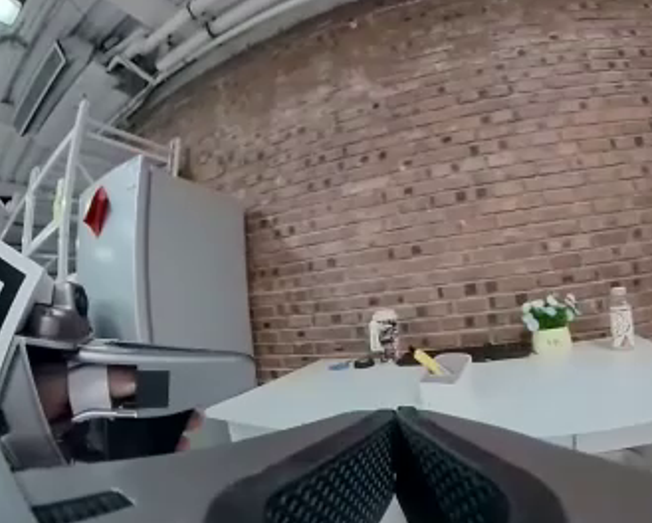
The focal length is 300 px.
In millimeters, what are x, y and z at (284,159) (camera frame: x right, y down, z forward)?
(-205, -476, 1396)

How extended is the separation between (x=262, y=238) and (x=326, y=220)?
342 millimetres

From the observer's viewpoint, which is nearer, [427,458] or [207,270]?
[427,458]

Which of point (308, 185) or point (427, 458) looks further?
point (308, 185)

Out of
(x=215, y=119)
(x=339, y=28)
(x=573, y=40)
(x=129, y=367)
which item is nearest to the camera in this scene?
(x=129, y=367)

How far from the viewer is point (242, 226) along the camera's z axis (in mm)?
1390

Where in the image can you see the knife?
(425, 361)

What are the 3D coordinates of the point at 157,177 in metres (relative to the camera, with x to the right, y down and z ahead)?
(-0.589, -0.284, 0.999)

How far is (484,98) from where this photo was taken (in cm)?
96.4

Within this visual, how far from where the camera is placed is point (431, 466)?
0.254 ft

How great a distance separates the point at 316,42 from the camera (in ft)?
4.529

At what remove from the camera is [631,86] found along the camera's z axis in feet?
2.194

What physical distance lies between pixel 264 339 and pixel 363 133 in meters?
1.015

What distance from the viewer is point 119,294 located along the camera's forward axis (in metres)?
0.930

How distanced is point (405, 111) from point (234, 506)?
1301mm

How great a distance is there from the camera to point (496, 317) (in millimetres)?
913

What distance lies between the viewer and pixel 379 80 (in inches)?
46.76

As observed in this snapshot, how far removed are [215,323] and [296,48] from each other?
1418 mm
